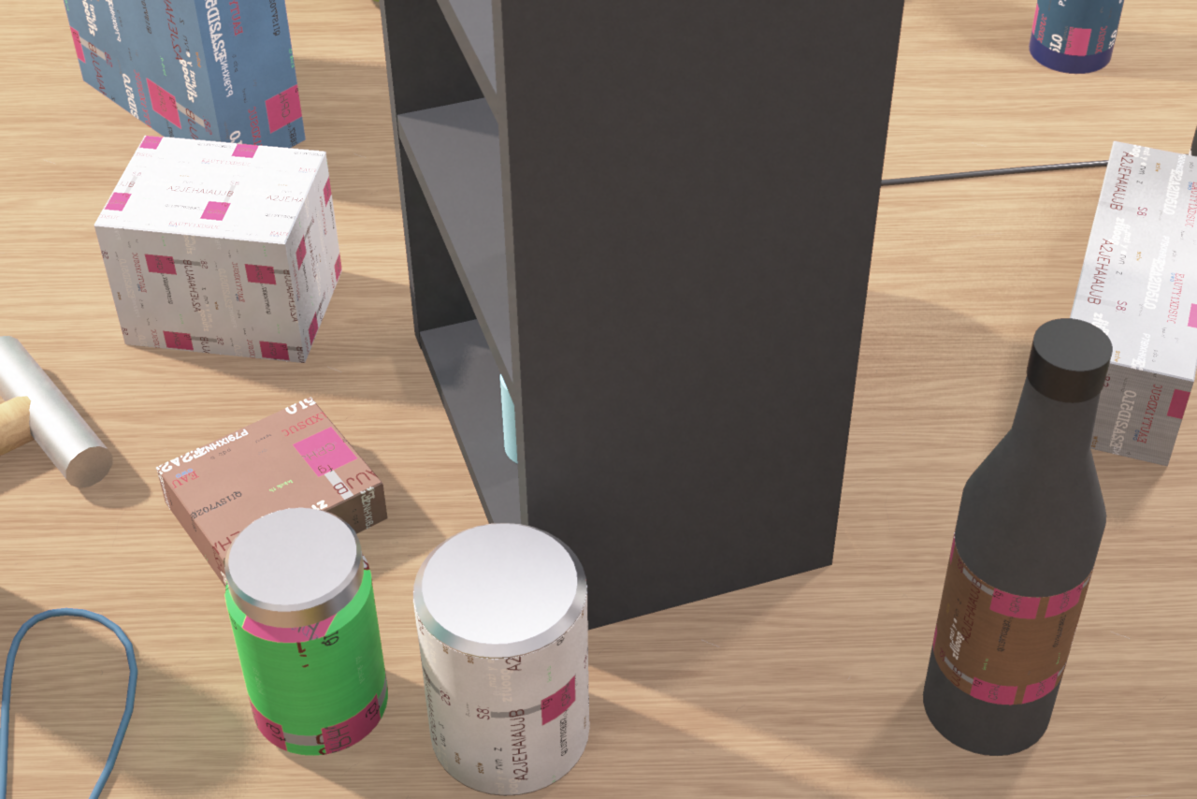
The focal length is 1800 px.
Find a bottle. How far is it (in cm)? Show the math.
Pixel: (1022, 554)
Edges: (957, 517), (1096, 555)
Apparent span = √((1096 - 957)² + (555 - 517)²) = 144 px
True span ≈ 5.8 cm
Depth = focal length × true span / apparent span = 1800 × 5.8 / 144 = 72.5 cm
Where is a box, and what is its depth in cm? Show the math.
Pixel: (222, 248)
Edges: (97, 237), (339, 259)
Apparent span = √((339 - 97)² + (259 - 237)²) = 243 px
True span ≈ 14.4 cm
Depth = focal length × true span / apparent span = 1800 × 14.4 / 243 = 106.7 cm
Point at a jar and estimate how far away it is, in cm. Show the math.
Pixel: (306, 631)
Edges: (235, 643), (377, 620)
Apparent span = √((377 - 235)² + (643 - 620)²) = 144 px
True span ≈ 6.2 cm
Depth = focal length × true span / apparent span = 1800 × 6.2 / 144 = 77.5 cm
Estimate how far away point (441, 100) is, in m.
0.92
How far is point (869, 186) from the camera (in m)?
0.74
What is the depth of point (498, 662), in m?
0.74
